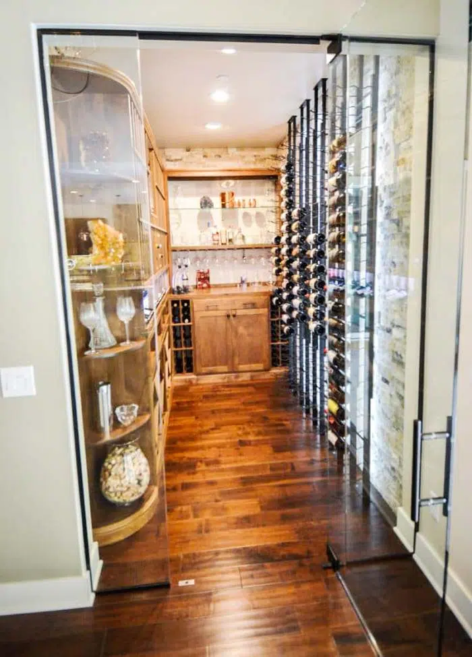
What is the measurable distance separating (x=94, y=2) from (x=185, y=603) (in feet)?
8.20

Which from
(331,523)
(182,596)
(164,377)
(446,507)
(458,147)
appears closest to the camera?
(446,507)

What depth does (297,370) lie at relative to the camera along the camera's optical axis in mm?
4508

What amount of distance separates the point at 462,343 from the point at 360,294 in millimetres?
632

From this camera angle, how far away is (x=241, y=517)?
250cm

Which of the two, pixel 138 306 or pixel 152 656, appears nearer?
pixel 152 656

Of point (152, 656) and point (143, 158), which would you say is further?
point (143, 158)

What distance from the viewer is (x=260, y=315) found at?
4855 millimetres

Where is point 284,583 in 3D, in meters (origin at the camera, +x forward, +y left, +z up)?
(1.98, -0.23, -1.21)

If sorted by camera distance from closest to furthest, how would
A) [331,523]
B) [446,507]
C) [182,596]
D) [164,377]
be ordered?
[446,507] → [182,596] → [331,523] → [164,377]

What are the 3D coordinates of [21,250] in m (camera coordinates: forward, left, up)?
(1.67, 0.86, 0.31)

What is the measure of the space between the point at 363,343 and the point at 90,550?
170 cm

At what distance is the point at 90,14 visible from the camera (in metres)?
1.55

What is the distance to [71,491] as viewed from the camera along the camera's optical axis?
6.05 ft

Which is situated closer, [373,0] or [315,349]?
[373,0]

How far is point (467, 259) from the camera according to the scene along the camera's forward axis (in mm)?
1629

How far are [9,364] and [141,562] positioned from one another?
122cm

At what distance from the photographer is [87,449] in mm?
2145

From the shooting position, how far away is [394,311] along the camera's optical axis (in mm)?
2125

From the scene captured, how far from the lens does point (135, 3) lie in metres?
1.56

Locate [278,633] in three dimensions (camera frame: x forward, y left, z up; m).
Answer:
(1.72, -0.17, -1.26)

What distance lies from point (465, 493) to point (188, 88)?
3.28 metres

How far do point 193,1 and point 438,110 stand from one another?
107 cm
